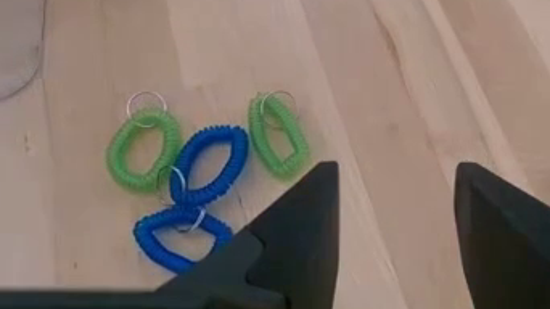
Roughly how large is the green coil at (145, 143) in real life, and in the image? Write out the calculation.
Actual size ≈ 5.5 cm
Opposite edges: (124, 187), (163, 109)
Size in pixels = √((163 - 124)² + (187 - 109)²) = 87 px
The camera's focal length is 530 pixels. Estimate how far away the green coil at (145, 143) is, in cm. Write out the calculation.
Distance from the camera = focal length × actual size / size in pixels = 530 × 5.5 / 87 = 33.5 cm
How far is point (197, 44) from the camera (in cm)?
37.5
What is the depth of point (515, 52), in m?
0.36
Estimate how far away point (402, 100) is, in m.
0.35
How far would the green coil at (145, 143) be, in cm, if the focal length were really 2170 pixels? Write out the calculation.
Distance from the camera = focal length × actual size / size in pixels = 2170 × 5.5 / 87 = 137.2 cm
